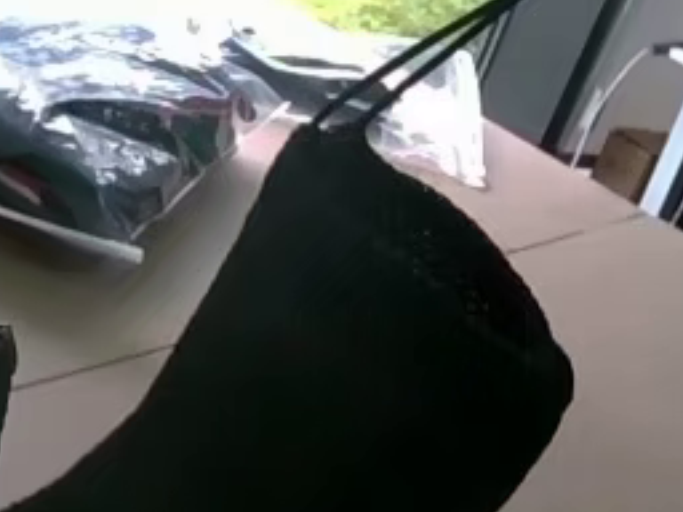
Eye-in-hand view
How far is pixel (284, 97) from me, looking through this camera in cm? 65.5 centimeters.
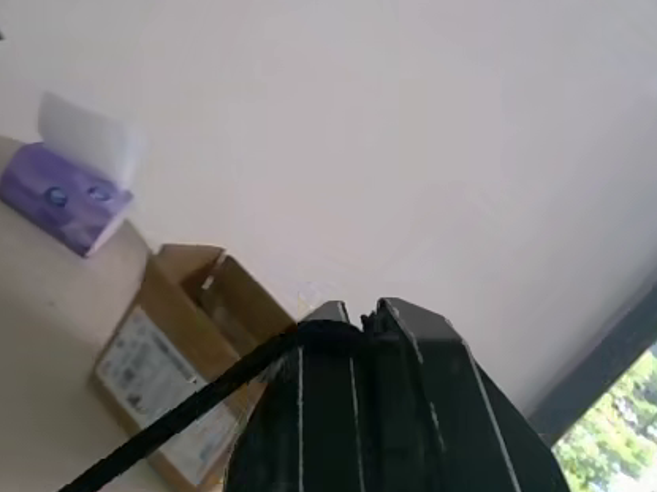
How far is pixel (583, 29) from me, looking through this camera in cm? 81.9 centimeters.
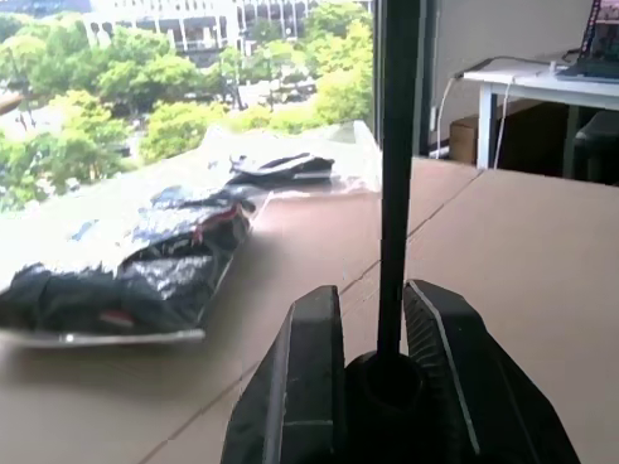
How far is pixel (328, 156) from me, looking through this camera in cm? 58.6 centimeters.
